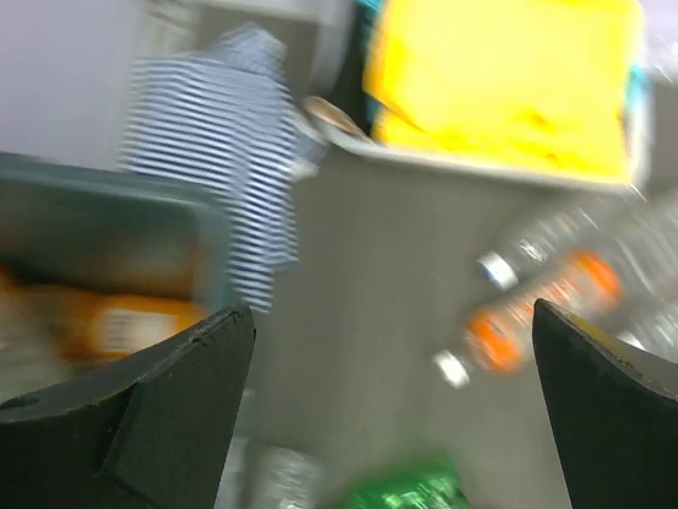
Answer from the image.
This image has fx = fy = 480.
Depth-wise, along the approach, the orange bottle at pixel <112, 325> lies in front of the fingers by 11.7 cm.
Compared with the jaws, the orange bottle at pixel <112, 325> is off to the left.
